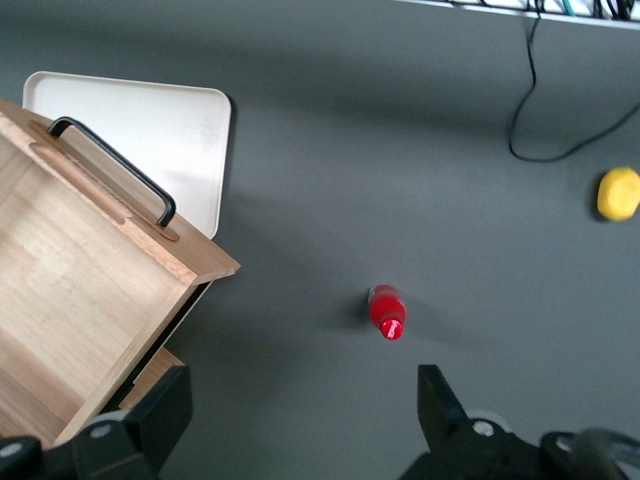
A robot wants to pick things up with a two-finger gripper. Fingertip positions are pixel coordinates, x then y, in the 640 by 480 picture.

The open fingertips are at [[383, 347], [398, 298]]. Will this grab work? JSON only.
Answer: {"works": true}

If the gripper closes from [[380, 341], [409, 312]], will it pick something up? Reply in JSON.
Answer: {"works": true}

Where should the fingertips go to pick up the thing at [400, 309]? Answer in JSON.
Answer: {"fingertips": [[370, 340], [403, 299]]}

